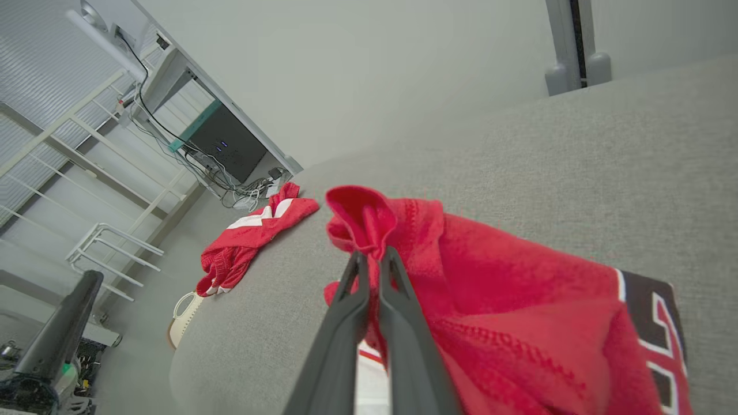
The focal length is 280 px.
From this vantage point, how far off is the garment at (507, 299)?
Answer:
Approx. 122 mm.
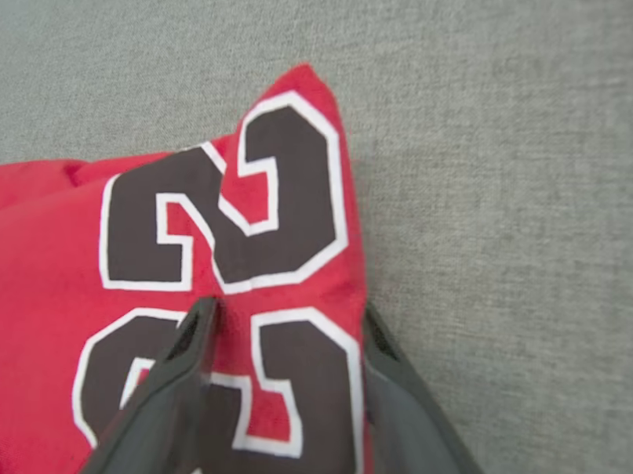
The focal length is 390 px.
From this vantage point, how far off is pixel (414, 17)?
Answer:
Approx. 129 mm.
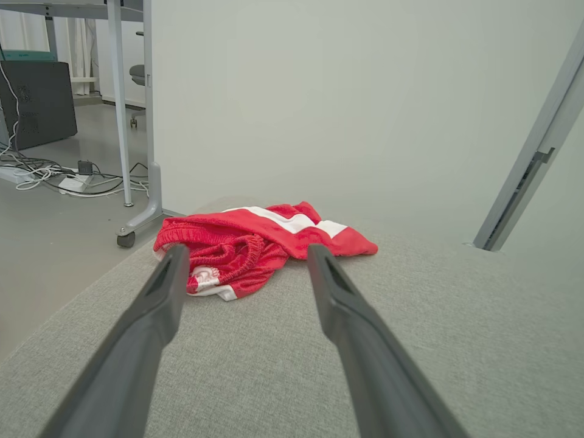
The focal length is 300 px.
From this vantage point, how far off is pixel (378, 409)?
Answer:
Approx. 58 mm.
